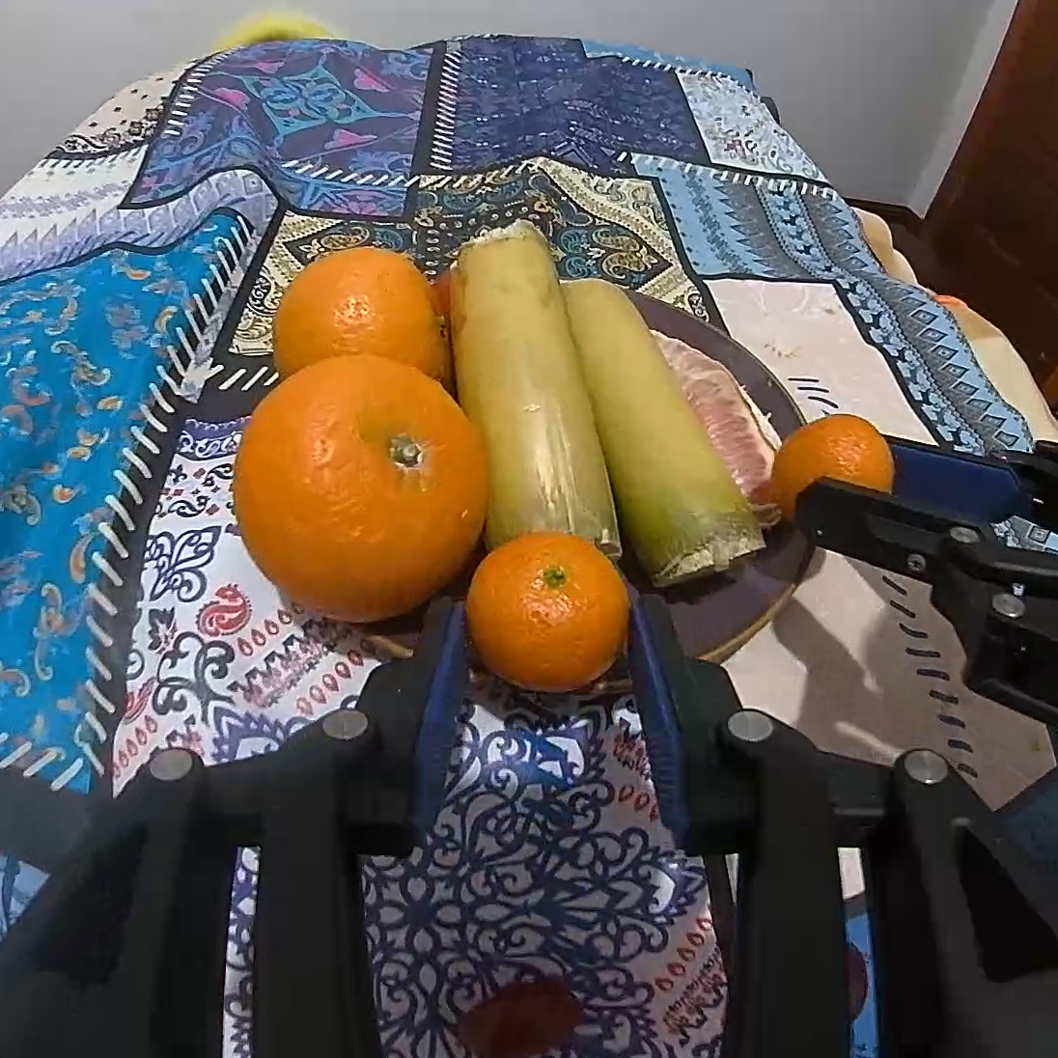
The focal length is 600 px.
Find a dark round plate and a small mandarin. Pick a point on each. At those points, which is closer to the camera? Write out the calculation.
Dark round plate: at (783, 410), depth ~ 21.4 cm
Small mandarin: at (548, 610), depth ~ 11.1 cm
Depths: 11.1 < 21.4
Closer: small mandarin
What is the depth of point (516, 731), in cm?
14.7
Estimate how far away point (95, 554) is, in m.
0.143
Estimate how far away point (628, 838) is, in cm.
13.3
